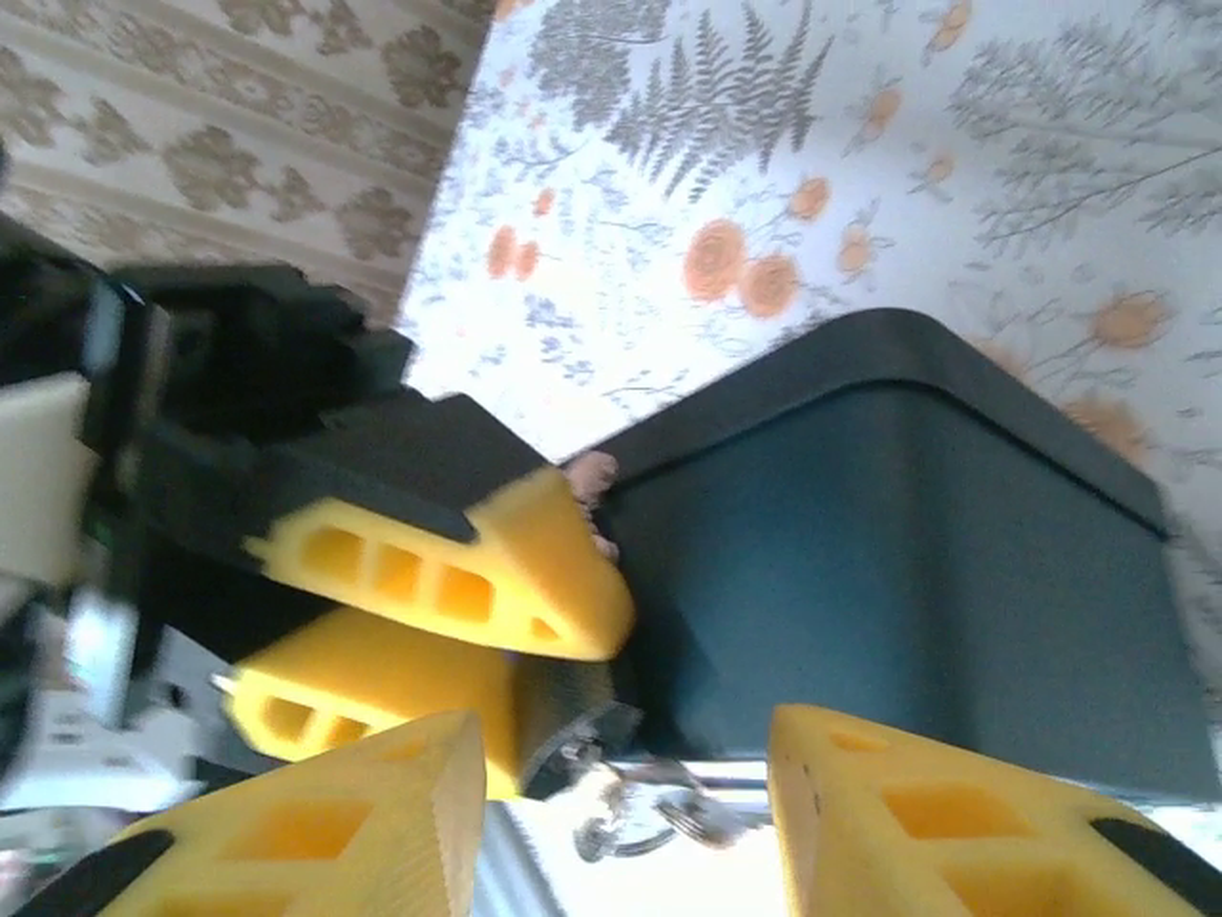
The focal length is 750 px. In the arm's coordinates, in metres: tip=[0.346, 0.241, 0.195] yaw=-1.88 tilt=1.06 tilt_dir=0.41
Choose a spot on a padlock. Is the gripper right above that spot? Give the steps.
Padlock: pixel (564, 707)
Going straight down, the gripper lands at: (1118, 689)
Offset right in the picture ≈ -0.044 m
Offset up in the picture ≈ 0.002 m
Picture right, in the arm's axes = (cos(yaw), sin(yaw)) = (cos(-1.88), sin(-1.88)) = (-0.304, -0.953)
Picture up, in the arm's axes = (-sin(yaw), cos(yaw)) = (0.953, -0.304)
Move = offset right × picture right + offset up × picture up = -0.044 × (-0.304, -0.953) + 0.002 × (0.953, -0.304) = (0.015, 0.041) m
Target = tip + move = (0.346, 0.241) + (0.015, 0.041) = (0.361, 0.282) m
Distance to move = √(0.015² + 0.041²) = 0.044 m
Lined up (within 0.02 m)? 0.044 ≥ 0.02, so no
